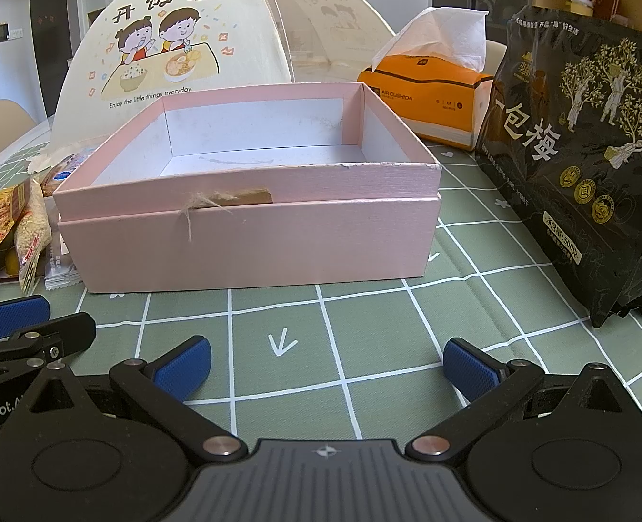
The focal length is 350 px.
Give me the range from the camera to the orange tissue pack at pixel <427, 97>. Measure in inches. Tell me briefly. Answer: About 12.8 inches.
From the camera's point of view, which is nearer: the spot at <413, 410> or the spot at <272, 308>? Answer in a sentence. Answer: That's the spot at <413, 410>.
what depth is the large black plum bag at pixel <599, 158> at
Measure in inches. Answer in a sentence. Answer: That's 6.0 inches.
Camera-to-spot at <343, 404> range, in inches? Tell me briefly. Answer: 5.3 inches from the camera.
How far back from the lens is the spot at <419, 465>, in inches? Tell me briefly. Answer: Somewhere near 2.0 inches.
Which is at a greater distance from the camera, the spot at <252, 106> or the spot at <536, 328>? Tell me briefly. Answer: The spot at <252, 106>, I'd say.
